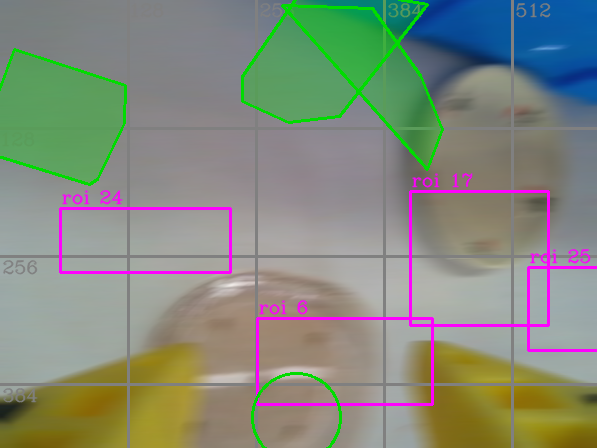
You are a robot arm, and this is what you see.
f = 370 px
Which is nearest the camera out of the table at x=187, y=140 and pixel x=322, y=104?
That would be the table at x=187, y=140.
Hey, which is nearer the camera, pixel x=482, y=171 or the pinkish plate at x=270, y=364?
It looks like the pinkish plate at x=270, y=364 is nearer.
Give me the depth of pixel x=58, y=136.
It's 7.0 inches away.
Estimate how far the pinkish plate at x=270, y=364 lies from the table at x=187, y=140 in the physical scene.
That's roughly 5.6 inches.
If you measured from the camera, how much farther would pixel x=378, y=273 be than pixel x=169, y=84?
Depth difference is 2.3 inches.
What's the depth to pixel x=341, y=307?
Maybe 9.7 inches.
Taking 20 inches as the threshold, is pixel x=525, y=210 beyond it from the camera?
no
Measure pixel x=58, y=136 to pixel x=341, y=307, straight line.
They're about 7.4 inches apart.
